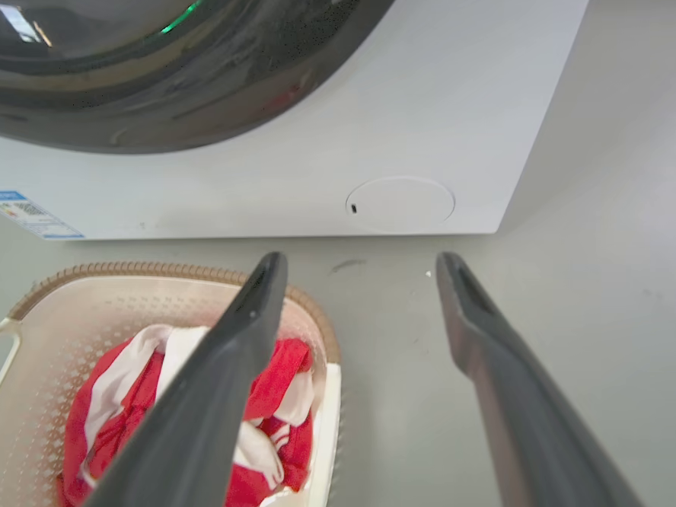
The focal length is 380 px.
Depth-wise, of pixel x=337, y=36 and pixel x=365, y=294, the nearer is pixel x=337, y=36.
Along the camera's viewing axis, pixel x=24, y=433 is 35.2 centimetres out.
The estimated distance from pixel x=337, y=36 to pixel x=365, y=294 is 30.5 centimetres.
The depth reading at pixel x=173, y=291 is 36.2 centimetres.
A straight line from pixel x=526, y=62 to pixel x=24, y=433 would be 51.2 centimetres long.
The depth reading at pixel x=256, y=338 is 8.9 centimetres.
